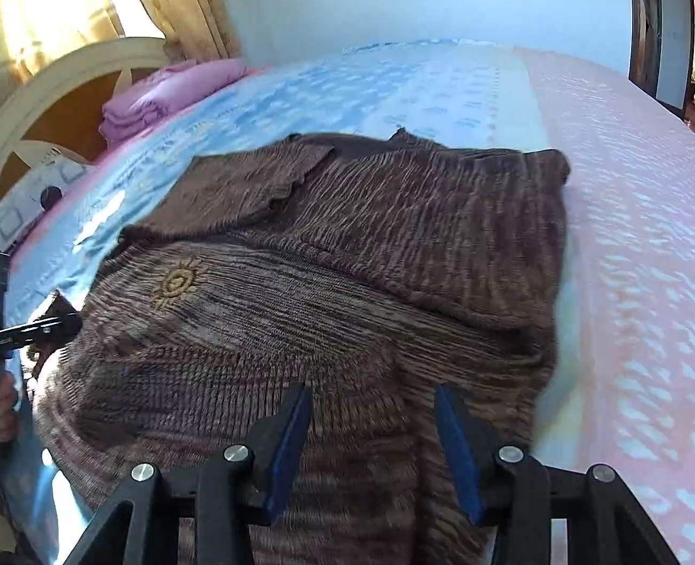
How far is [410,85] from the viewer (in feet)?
1.553

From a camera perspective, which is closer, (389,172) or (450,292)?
(450,292)

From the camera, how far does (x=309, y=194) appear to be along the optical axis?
0.829ft

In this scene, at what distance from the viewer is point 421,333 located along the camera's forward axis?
5.99 inches

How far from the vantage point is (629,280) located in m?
0.144

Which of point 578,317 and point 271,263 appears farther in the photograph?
point 271,263

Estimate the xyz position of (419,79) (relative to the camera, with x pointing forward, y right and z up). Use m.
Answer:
(0.494, 0.120, 0.364)

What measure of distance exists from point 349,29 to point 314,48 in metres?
0.298

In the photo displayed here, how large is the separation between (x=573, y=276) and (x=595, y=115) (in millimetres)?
363

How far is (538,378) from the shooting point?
12.0 cm

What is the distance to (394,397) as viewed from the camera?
133 millimetres

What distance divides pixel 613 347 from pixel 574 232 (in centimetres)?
9.2

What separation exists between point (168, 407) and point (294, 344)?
0.082 metres

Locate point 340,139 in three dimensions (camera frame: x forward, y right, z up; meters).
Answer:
(0.299, -0.009, 0.139)

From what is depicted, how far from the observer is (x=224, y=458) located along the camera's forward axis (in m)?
0.072

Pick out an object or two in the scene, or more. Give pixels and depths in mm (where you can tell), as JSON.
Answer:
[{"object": "bed", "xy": [660, 258]}, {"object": "brown knit sweater", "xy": [324, 280], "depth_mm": 192}]

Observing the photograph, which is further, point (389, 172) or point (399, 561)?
point (389, 172)

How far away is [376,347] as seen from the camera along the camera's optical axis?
153 millimetres
